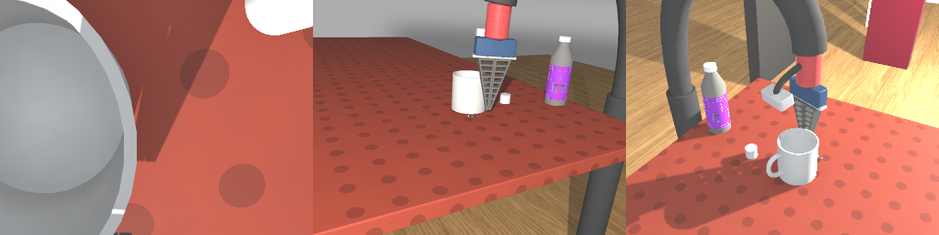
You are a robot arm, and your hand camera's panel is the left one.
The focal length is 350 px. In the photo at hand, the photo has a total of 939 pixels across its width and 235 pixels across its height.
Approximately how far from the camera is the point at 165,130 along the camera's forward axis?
173 millimetres

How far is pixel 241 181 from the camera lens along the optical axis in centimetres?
17.9

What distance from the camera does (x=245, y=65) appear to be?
0.172 meters

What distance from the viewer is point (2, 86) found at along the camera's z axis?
0.160m

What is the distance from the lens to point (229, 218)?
0.594ft

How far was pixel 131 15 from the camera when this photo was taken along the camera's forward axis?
0.165 meters

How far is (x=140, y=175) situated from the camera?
0.174 metres

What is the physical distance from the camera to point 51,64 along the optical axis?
6.32 inches

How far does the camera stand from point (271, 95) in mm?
175
